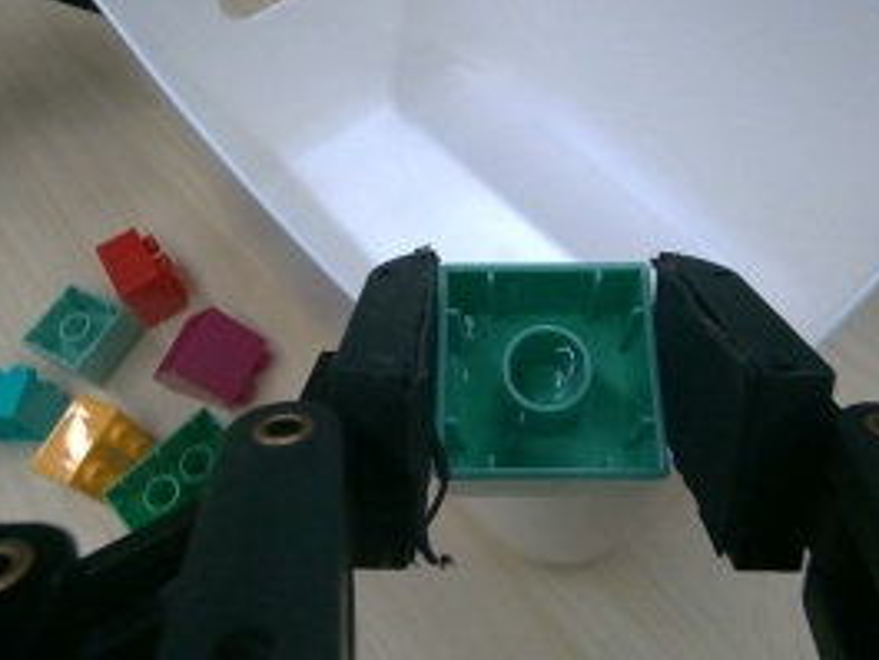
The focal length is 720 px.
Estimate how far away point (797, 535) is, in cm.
7.7
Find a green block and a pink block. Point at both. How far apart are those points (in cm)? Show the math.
Green block: at (87, 333), depth ≈ 30.6 cm
Pink block: at (217, 353), depth ≈ 29.5 cm
Difference across the image ≈ 6.0 cm
Depth difference = 30.6 - 29.5 = 1.1 cm
Straight-line distance = √(difference across the image² + depth difference²) = √(6.0² + 1.1²) = 6.1 cm
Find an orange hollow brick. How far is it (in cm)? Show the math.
Location: (94, 446)
Opposite edges: (58, 427), (123, 473)
Apparent span = √((123 - 58)² + (473 - 427)²) = 80 px
Actual span ≈ 3.0 cm
Distance from the camera = focal length × actual span / apparent span = 720 × 3.0 / 80 = 27.0 cm
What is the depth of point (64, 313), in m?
0.317
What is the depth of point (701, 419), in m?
0.083
